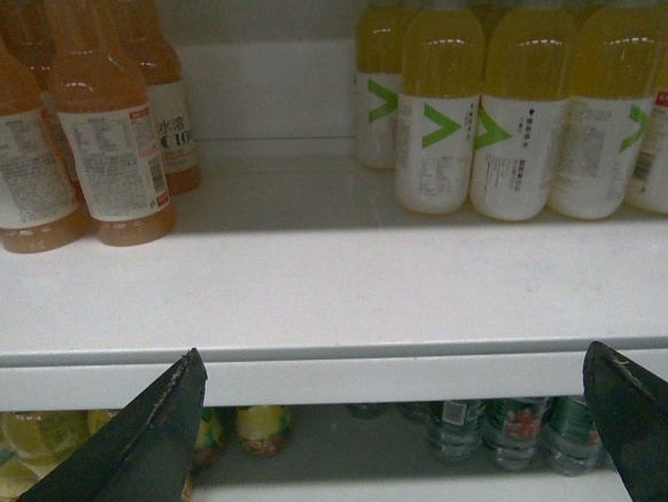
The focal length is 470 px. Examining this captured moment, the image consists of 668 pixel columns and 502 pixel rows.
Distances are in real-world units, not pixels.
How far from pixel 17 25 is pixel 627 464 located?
497 mm

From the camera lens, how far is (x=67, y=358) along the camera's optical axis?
267mm

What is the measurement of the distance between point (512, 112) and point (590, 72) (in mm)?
64

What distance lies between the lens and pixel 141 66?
0.410 m

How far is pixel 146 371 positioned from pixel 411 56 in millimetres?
288

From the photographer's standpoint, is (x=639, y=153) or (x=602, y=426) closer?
(x=602, y=426)

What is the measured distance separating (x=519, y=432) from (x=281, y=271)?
0.326 m

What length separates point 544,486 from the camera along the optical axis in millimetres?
487

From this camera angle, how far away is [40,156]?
1.139ft

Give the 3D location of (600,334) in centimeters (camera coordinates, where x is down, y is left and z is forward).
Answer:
(4.9, -15.7, 26.4)

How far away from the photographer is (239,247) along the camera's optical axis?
370mm

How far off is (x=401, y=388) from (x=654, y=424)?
19.8cm

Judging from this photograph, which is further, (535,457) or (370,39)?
(535,457)

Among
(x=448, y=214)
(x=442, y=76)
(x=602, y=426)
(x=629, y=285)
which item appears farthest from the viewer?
(x=448, y=214)

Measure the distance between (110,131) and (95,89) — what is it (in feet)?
0.093

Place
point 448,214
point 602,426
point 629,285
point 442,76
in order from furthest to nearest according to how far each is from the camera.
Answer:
1. point 448,214
2. point 442,76
3. point 629,285
4. point 602,426

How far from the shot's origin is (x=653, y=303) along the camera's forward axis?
28.8cm

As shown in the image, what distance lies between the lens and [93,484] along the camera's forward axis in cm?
6.5

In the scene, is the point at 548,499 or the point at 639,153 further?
the point at 548,499

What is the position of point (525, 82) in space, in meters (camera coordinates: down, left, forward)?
(-0.122, -0.138, 0.335)

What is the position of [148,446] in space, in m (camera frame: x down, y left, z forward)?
(0.032, 0.030, 0.075)

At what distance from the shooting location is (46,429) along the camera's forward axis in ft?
1.275

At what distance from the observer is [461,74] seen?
13.64 inches
